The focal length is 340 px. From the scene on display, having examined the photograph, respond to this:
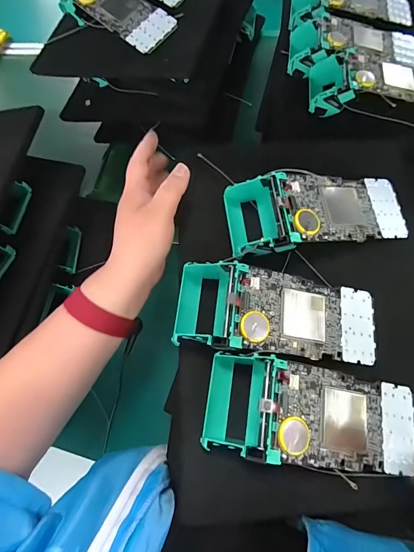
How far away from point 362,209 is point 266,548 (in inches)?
11.23

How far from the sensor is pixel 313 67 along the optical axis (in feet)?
1.43

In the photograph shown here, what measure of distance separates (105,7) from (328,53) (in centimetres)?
29.5

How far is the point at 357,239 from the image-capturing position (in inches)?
12.28

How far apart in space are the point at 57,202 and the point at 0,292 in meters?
0.13

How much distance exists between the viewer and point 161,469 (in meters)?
0.30

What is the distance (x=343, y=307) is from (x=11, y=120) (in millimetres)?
413

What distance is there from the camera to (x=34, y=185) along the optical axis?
1.514 ft

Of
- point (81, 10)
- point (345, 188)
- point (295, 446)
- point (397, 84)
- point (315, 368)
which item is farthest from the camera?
point (81, 10)

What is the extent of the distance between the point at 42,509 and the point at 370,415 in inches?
10.87

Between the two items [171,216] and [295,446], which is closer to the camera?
[295,446]

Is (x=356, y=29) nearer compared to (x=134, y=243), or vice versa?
(x=134, y=243)

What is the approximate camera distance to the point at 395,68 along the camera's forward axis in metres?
0.41

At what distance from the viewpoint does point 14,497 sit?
273 millimetres

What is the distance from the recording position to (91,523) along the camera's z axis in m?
0.26

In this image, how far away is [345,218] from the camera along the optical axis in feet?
1.03

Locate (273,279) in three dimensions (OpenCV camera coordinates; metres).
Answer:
(0.058, 0.003, 0.292)

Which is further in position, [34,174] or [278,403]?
[34,174]

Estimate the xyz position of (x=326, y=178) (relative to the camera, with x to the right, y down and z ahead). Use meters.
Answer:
(0.117, -0.095, 0.323)

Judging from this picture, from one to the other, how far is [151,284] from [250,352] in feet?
0.37

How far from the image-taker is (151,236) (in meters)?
0.29

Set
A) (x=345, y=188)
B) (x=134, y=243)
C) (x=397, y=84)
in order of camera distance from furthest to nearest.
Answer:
(x=397, y=84), (x=345, y=188), (x=134, y=243)

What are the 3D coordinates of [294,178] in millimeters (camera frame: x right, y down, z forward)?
(82, -91, 312)
